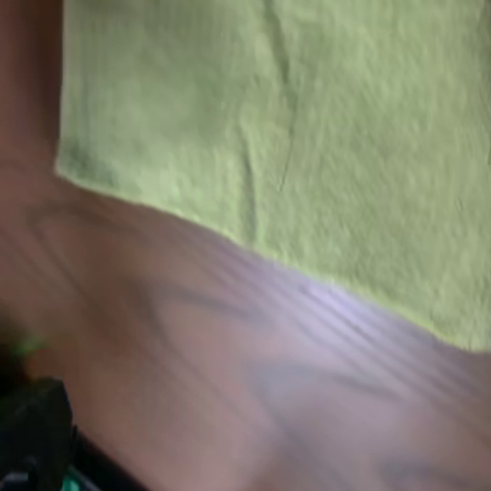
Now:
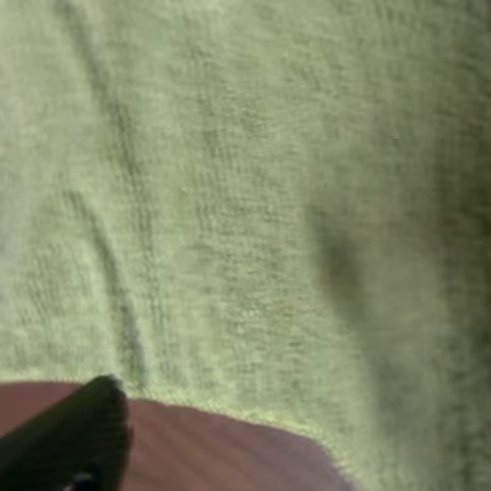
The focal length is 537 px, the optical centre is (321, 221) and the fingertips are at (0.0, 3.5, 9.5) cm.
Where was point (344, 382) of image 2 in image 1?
[391, 275]
